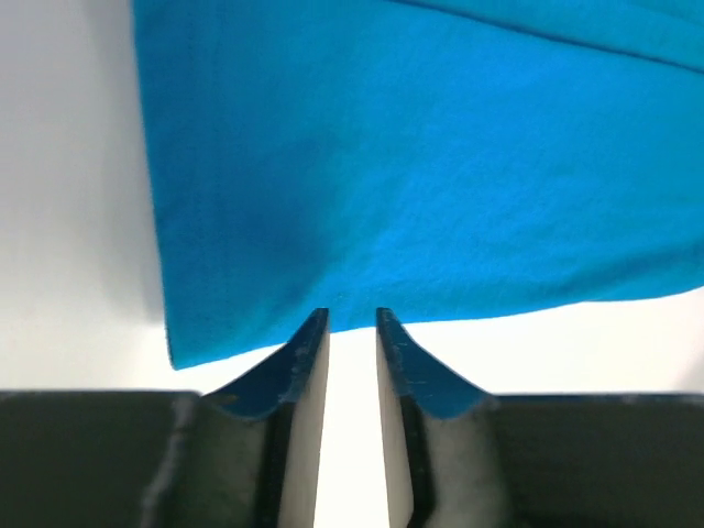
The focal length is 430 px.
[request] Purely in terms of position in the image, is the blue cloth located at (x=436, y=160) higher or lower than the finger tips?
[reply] higher
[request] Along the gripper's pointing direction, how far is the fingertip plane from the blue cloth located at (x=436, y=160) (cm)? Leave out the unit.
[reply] 3.9
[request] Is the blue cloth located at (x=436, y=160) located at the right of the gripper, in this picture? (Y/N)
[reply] Y
